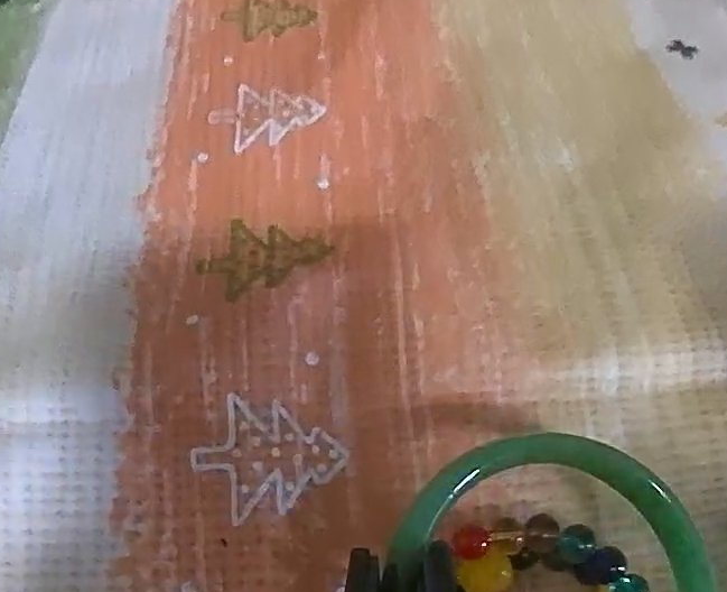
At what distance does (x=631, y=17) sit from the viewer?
305 mm

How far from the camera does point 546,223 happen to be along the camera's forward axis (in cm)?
22.5

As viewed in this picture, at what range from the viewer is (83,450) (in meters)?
0.176

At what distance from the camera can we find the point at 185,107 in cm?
25.4

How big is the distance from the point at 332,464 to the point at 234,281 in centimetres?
6.6

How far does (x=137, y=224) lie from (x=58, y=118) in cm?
7.4

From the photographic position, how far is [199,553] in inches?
6.38

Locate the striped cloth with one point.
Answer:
(50, 227)

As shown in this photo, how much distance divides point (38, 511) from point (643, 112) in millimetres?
260

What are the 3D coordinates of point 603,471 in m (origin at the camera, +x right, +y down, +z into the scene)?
(0.050, 0.035, 0.133)

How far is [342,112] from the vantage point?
0.254 m

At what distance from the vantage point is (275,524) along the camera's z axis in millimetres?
168

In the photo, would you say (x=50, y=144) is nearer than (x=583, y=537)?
No

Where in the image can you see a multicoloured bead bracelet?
(594, 563)

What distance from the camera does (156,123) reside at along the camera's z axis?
24.9 centimetres

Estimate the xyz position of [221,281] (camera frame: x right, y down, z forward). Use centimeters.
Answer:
(-4.4, -0.5, 20.9)

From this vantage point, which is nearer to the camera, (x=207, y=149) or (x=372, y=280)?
(x=372, y=280)

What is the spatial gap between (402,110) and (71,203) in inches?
4.92

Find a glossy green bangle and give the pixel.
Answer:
[664, 524]

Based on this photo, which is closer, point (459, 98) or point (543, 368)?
point (543, 368)
